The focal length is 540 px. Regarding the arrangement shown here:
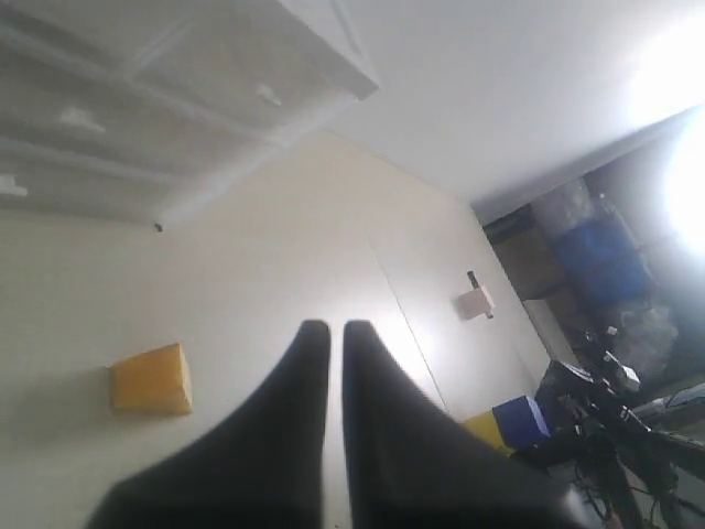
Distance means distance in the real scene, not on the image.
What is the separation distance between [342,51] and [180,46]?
112 millimetres

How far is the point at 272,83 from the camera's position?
14.03 inches

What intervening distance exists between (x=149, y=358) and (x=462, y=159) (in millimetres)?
1336

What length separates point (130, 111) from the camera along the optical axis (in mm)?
326

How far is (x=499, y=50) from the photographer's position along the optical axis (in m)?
1.079

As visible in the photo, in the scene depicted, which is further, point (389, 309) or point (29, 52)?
point (389, 309)

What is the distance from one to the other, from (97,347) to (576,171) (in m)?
2.291

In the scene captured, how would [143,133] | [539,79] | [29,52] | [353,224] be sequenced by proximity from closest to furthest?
[29,52] < [143,133] < [353,224] < [539,79]

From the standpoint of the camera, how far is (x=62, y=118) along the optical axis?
30.8 cm

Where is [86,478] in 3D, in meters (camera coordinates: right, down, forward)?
(-0.161, 0.145, 0.333)

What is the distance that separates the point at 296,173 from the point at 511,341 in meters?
1.054

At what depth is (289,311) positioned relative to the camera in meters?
0.621

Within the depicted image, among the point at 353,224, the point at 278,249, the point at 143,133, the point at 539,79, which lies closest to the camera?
the point at 143,133

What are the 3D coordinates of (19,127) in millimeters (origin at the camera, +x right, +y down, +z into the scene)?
(-181, -62, 299)

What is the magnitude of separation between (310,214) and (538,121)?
3.336 feet

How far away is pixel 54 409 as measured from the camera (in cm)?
33.7

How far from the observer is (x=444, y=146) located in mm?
1430

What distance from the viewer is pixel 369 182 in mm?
1152

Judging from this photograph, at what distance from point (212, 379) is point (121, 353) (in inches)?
3.50

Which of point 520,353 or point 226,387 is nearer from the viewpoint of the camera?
point 226,387

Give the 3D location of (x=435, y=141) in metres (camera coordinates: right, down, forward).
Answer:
(0.216, -0.249, 1.375)

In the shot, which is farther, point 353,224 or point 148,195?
point 353,224

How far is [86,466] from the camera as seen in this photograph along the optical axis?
0.337m
